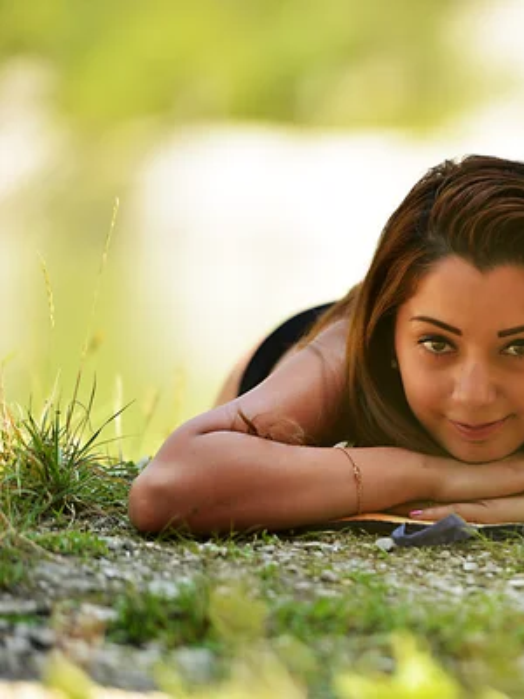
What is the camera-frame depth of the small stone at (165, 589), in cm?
585.2
